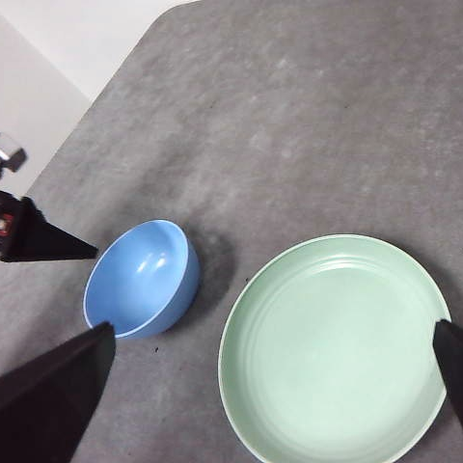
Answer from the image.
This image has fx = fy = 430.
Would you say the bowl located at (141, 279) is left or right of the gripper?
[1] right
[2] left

[2] left

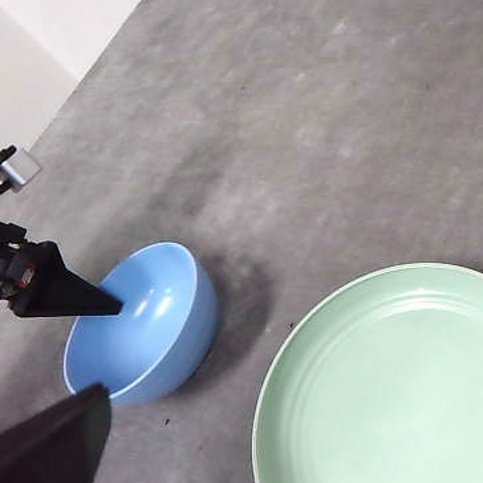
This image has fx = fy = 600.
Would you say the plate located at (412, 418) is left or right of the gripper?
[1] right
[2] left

[1] right

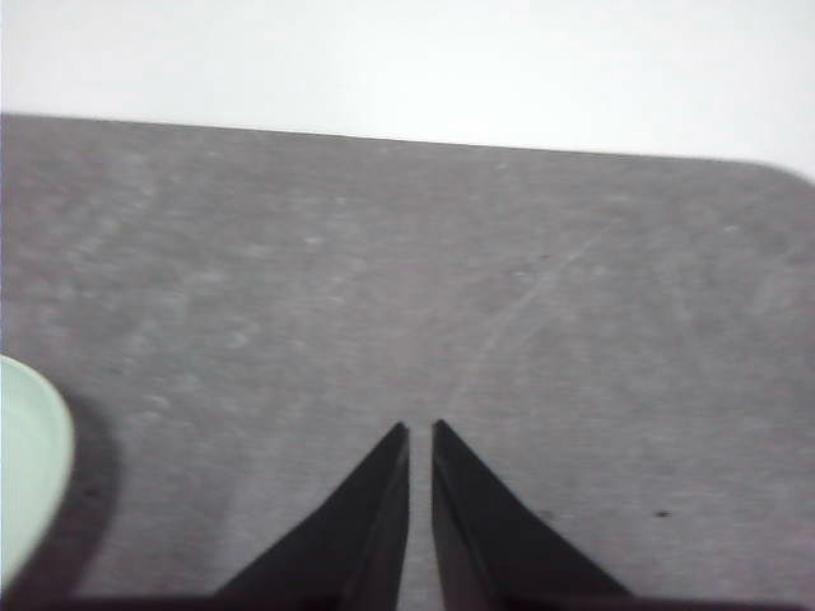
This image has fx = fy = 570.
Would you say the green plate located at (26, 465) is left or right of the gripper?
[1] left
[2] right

[1] left

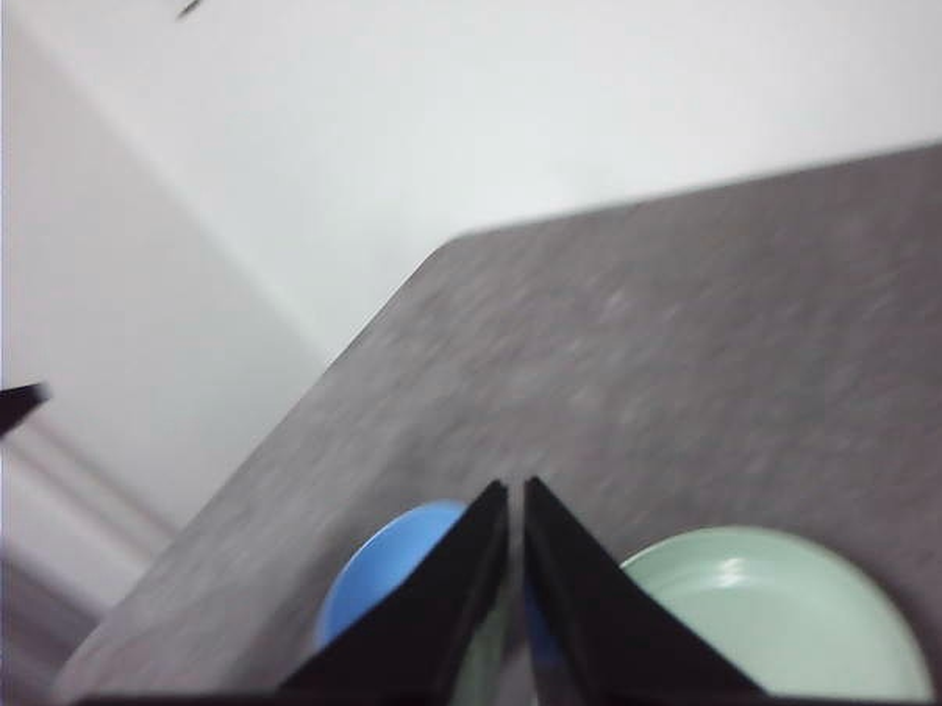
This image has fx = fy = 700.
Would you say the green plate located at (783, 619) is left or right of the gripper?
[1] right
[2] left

[1] right

